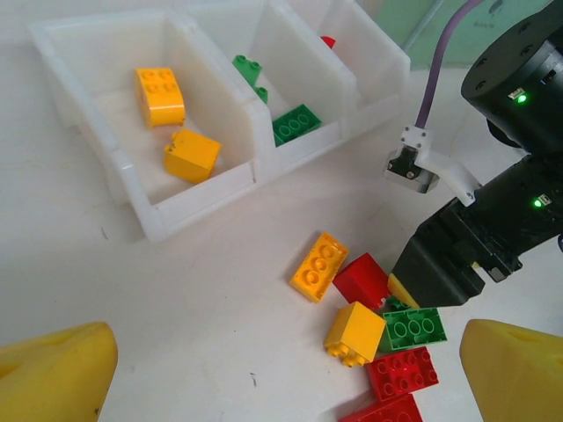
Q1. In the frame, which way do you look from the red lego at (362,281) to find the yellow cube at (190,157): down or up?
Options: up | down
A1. up

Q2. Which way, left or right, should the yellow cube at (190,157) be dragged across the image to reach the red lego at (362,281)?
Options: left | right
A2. right

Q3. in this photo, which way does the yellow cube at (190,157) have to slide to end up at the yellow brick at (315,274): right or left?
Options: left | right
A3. right

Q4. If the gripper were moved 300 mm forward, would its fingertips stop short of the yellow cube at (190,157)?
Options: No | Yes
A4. No

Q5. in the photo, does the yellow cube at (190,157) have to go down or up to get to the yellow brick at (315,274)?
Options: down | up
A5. down

